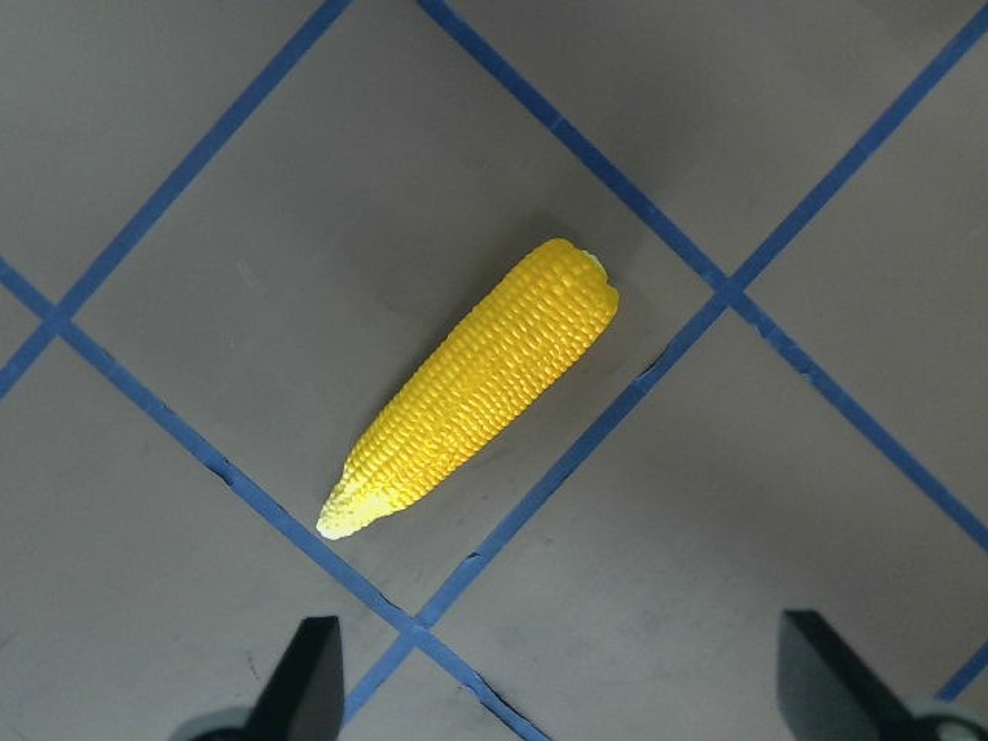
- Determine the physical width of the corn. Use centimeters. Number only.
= 4.8
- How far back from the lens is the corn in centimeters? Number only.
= 31.7
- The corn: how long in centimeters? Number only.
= 18.3
